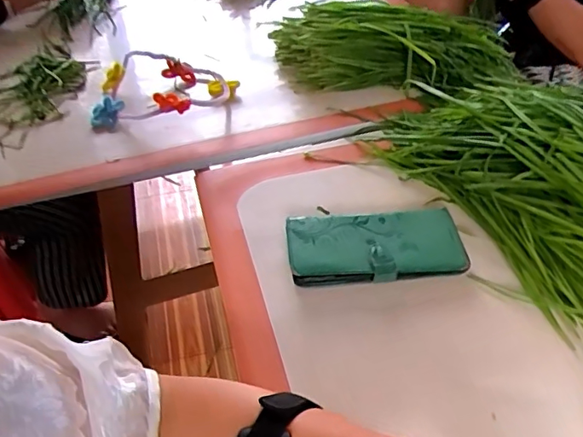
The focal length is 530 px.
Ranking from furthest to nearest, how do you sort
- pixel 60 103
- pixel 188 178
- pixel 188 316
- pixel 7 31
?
pixel 188 178 > pixel 188 316 > pixel 7 31 > pixel 60 103

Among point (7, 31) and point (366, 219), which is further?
point (7, 31)

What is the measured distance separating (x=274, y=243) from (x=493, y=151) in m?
0.233

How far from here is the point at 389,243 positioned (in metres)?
0.487

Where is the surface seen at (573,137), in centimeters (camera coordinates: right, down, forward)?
(25.8, -7.4, 48.3)

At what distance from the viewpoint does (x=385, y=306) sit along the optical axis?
1.513 ft

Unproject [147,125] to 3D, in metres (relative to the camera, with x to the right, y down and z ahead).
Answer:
(-0.168, -0.108, 0.616)

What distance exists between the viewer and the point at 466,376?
1.338ft

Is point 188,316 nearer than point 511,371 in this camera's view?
No

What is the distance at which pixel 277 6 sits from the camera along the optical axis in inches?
34.26

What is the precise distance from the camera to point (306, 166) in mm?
590

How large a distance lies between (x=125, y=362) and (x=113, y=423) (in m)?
0.063

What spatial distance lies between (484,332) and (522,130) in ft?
0.686

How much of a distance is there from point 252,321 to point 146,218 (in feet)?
3.770

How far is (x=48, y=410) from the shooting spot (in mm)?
287

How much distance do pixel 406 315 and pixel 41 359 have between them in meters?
0.284

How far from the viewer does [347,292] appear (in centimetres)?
47.3

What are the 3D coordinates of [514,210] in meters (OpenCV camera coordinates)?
(0.209, -0.008, 0.494)

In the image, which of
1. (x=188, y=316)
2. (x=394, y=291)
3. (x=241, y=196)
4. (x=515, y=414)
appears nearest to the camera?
(x=515, y=414)

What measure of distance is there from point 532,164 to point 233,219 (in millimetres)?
290

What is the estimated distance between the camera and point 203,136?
0.640 meters

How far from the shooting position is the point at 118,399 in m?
0.305

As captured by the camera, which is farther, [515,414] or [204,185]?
[204,185]
